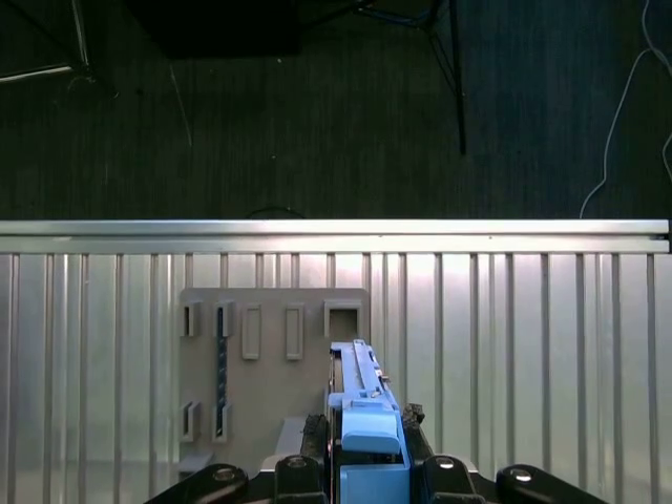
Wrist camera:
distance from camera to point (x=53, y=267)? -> 0.46 metres
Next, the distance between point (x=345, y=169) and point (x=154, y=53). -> 0.72 metres
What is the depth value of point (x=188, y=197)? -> 1.29 metres
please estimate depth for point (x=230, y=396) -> 0.45 metres
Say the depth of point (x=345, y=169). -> 1.29 metres
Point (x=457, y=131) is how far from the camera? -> 1.29 metres
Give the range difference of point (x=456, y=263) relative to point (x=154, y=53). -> -0.85 metres
